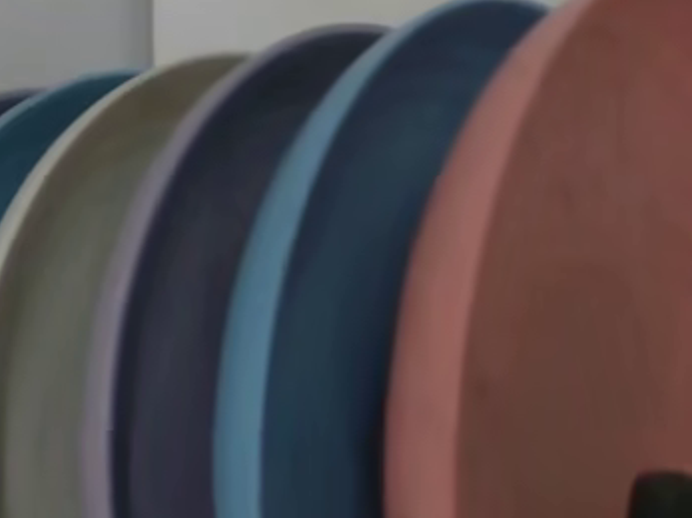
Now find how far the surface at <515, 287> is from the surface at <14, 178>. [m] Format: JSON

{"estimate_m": 0.123}

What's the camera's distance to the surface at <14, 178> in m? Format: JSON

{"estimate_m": 0.281}

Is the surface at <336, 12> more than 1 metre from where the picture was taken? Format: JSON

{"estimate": false}

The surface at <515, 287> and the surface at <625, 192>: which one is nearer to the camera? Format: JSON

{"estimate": "surface at <515, 287>"}

